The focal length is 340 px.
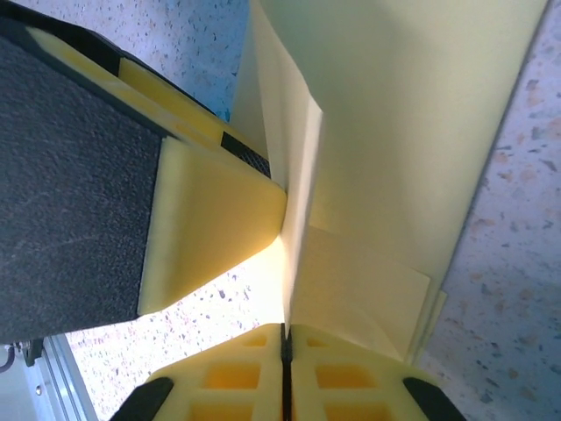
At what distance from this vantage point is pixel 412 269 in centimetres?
9.1

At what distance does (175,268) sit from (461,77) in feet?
0.254

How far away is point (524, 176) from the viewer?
0.240ft

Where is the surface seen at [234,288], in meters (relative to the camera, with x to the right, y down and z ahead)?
(-0.019, 0.031, 0.141)

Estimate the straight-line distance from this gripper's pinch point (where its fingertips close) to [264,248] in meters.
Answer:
0.026

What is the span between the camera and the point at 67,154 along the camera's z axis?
2.15 inches

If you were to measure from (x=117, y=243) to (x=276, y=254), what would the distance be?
0.230ft

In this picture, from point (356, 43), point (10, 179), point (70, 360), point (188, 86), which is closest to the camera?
point (10, 179)

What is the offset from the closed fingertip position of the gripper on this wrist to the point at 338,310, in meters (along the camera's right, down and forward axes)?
(0.016, -0.005, 0.014)

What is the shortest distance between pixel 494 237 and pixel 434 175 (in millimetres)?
20

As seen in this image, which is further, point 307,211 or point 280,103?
point 280,103

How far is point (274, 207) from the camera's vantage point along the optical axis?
88mm

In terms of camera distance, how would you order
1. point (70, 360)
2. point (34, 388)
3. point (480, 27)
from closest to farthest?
1. point (480, 27)
2. point (70, 360)
3. point (34, 388)

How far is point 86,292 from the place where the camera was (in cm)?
6.2

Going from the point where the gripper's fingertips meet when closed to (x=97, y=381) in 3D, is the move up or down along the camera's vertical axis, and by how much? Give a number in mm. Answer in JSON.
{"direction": "down", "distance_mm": 92}

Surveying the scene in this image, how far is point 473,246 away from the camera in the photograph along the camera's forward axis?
0.081 metres

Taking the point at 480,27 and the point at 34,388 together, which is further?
the point at 34,388

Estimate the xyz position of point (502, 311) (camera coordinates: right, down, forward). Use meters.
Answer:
(0.050, 0.022, 0.077)

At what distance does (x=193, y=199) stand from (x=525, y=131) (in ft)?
0.232

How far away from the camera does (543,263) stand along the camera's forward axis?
7.2 centimetres

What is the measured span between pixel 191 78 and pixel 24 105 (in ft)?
0.368

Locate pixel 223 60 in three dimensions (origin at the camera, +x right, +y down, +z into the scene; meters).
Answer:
(-0.023, -0.062, 0.139)

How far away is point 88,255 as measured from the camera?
2.37 inches

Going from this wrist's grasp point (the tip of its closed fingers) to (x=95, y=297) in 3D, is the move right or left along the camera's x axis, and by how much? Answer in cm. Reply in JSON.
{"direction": "left", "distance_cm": 3.6}

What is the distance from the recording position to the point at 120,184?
0.188 feet

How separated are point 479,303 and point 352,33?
80 millimetres

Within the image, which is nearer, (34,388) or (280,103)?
(280,103)
